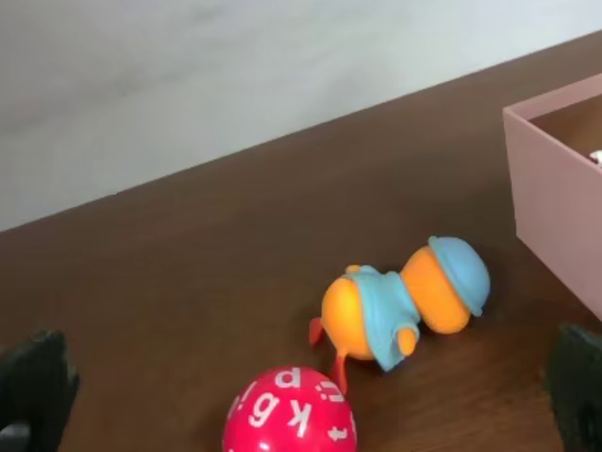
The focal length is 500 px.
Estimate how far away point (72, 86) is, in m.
0.575
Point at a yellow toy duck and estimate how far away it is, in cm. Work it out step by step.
Location: (379, 304)
Endpoints: (330, 339), (479, 257)
Span in pixels = sqrt((479 - 330)^2 + (339 - 257)^2) = 170 px
Real span: about 10.0 cm
Distance from the camera = focal length * real span / span in pixels = 500 * 10.0 / 170 = 29.4 cm
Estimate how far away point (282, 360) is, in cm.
32.2
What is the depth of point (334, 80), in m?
0.614
